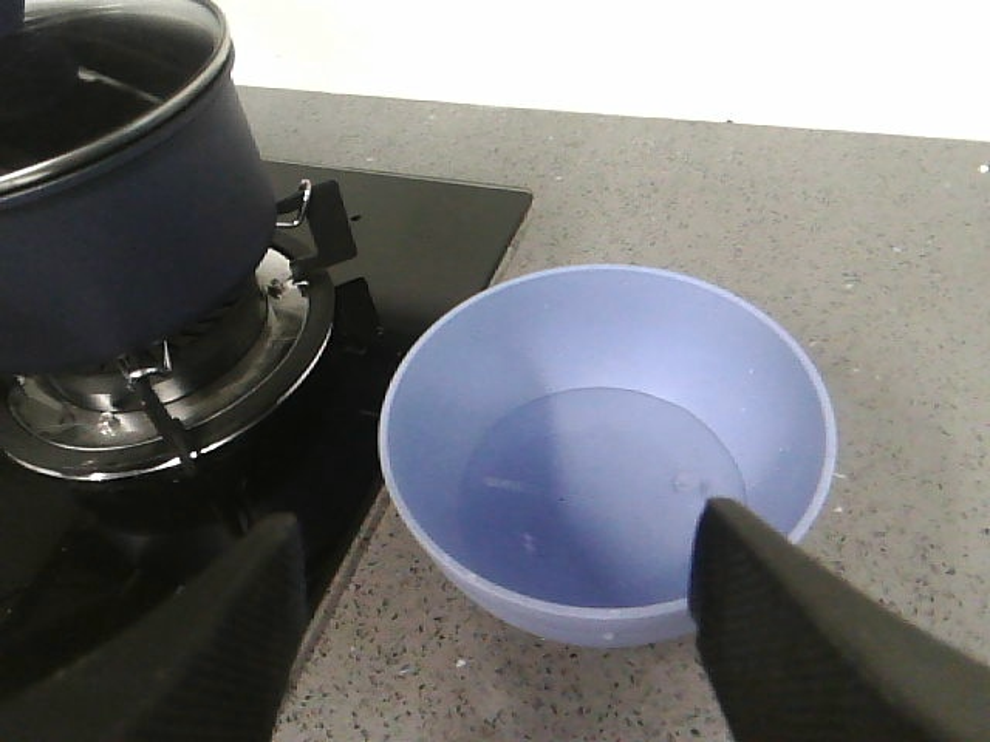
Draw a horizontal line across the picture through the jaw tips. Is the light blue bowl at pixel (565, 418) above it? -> Yes.
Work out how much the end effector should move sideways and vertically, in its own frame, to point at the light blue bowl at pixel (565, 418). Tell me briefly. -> Move 30 millimetres right and 69 millimetres down.
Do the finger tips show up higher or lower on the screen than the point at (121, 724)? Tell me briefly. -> The finger tips are higher in the shot.
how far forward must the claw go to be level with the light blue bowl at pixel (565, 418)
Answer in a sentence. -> Along where the gripper points, the separation between its tips and the light blue bowl at pixel (565, 418) is 197 millimetres.
